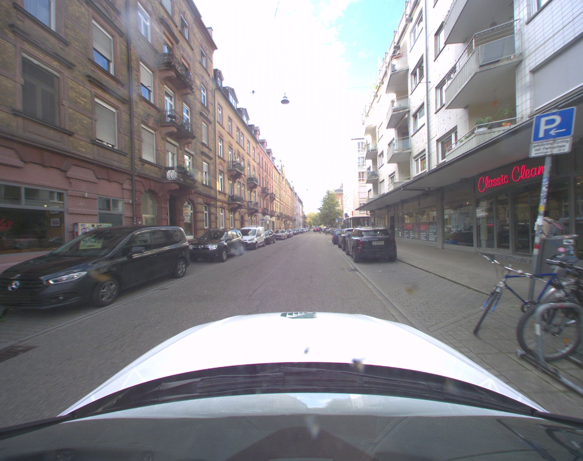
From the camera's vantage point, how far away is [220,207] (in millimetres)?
22236

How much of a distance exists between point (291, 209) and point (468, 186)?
70.4 meters

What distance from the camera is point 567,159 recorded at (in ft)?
19.5

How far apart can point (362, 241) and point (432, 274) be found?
3.02 metres

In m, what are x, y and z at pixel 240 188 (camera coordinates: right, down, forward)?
(-7.04, -5.10, 27.68)

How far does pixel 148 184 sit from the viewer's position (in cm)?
1224

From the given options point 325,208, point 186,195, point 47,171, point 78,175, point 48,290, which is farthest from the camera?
point 325,208

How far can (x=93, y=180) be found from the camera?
932cm

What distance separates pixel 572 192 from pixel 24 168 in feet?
55.4

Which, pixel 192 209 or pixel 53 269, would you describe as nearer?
pixel 53 269

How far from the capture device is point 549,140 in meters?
3.45

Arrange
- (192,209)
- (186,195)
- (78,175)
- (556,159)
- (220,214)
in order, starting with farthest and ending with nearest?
(220,214) > (192,209) > (186,195) > (78,175) > (556,159)

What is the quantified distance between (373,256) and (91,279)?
8.83m

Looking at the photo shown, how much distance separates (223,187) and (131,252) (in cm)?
1802

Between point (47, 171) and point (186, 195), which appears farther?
point (186, 195)

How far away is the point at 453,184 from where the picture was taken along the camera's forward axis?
11.0m

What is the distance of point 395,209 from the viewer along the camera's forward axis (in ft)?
63.0

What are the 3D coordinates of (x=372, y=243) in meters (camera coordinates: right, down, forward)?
(3.25, 0.59, 9.21)

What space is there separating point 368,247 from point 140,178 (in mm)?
12146

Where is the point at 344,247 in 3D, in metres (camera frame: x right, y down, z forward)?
(3.29, 1.21, 14.62)

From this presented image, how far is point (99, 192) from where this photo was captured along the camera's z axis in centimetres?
963

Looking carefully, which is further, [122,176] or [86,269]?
[122,176]

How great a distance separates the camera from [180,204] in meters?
15.1
